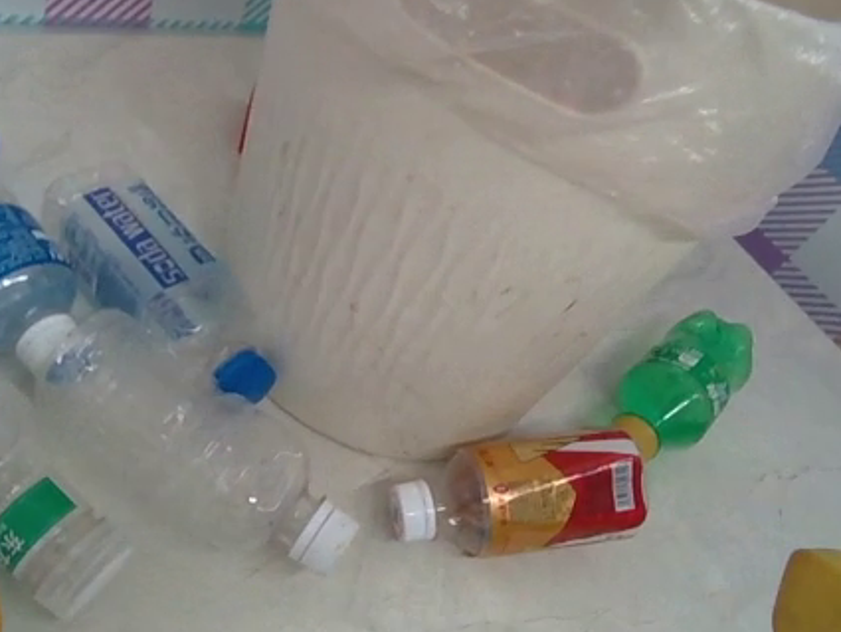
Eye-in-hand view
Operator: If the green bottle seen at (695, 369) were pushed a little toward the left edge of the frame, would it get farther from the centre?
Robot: no
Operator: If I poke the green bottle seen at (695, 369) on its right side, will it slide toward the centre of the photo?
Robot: yes
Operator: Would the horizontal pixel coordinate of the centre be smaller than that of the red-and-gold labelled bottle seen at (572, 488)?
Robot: yes
